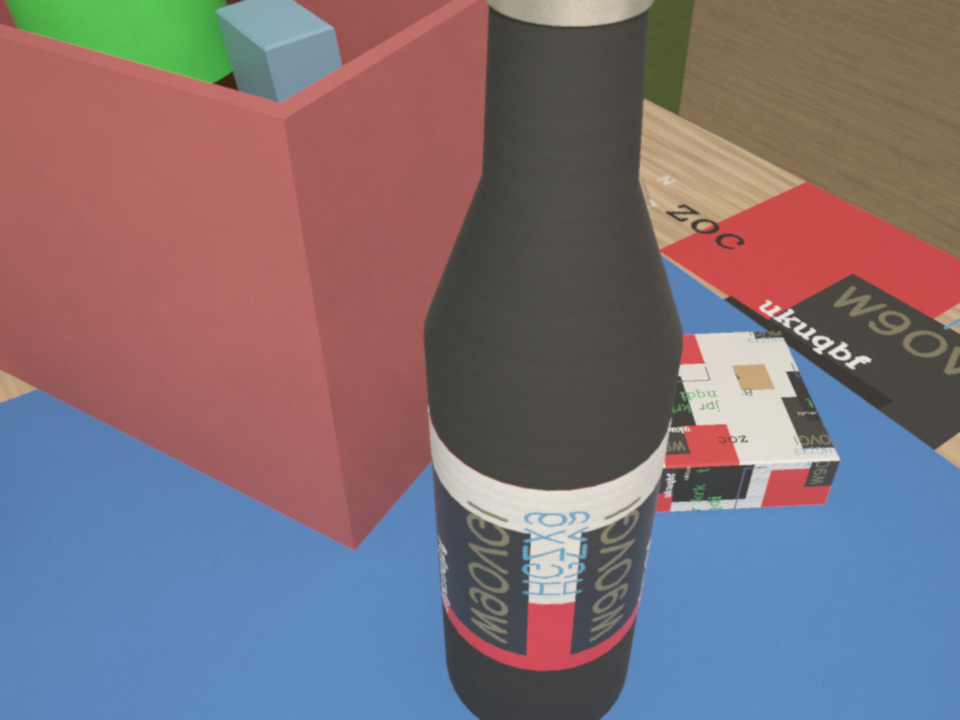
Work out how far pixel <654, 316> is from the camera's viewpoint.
19.3 centimeters
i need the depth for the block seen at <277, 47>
33.7 centimeters
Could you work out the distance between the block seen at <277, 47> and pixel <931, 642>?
30.7 centimeters
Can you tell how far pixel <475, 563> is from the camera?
23.4 centimeters
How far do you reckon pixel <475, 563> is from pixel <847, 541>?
17.0 centimeters
